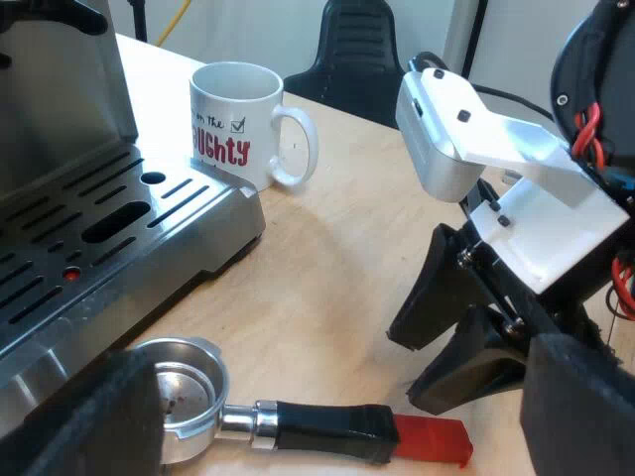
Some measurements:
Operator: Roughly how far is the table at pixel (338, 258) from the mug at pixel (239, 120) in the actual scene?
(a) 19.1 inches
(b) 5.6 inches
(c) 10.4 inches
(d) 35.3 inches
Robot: (b)
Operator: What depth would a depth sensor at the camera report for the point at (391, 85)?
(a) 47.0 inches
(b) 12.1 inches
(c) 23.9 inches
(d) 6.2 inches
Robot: (a)
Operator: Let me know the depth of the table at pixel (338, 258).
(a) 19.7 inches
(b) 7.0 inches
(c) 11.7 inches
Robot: (a)
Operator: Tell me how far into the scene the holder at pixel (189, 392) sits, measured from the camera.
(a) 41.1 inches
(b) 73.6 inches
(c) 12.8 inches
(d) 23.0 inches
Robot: (c)
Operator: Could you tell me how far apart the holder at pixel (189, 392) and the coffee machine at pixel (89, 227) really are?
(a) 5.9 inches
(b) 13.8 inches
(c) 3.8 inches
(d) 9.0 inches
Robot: (a)
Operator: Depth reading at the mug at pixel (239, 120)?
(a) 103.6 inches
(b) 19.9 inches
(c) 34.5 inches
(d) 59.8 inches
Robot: (b)
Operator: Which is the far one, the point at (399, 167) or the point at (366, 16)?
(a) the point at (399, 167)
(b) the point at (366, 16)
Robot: (b)
